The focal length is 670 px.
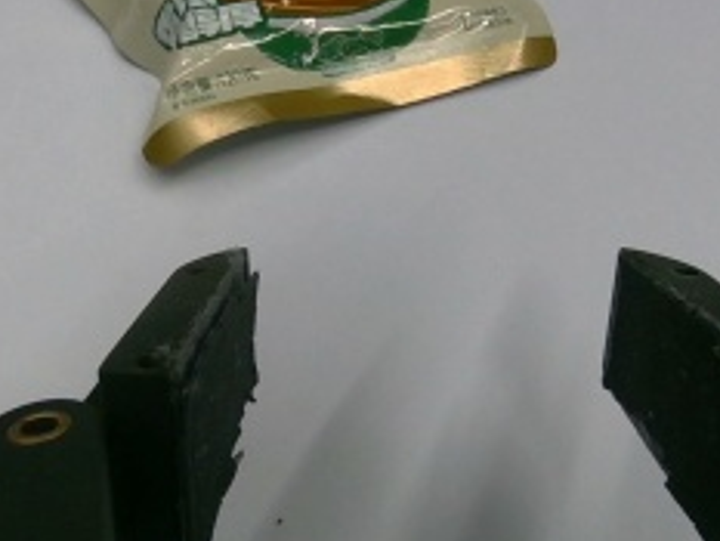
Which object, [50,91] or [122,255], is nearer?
[122,255]

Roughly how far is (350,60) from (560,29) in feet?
0.268

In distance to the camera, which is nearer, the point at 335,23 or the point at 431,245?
the point at 431,245

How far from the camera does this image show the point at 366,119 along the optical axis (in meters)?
0.189

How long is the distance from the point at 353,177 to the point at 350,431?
0.070m

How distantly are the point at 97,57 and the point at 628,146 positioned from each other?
0.520 feet

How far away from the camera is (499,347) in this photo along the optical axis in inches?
5.79

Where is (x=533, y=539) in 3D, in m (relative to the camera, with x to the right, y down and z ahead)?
(0.032, 0.049, 0.123)

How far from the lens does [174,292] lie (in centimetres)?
8.4

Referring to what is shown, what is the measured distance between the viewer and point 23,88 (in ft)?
0.629

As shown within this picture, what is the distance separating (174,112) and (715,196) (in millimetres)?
144

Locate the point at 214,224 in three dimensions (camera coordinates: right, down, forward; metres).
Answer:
(-0.035, -0.011, 0.165)

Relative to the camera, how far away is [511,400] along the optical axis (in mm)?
140

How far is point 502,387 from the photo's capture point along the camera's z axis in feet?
0.464

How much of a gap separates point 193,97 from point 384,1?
0.063 metres

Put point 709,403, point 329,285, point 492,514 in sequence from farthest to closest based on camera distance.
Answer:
point 329,285
point 492,514
point 709,403

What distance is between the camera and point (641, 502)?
0.128 meters

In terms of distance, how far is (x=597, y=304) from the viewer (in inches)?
6.09

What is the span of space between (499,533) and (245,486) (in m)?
0.048

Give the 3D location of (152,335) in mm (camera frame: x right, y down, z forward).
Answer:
(-22, 7, 73)

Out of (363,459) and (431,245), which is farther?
(431,245)

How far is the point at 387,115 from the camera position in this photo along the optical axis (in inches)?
7.51

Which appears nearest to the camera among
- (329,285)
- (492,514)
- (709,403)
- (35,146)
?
(709,403)
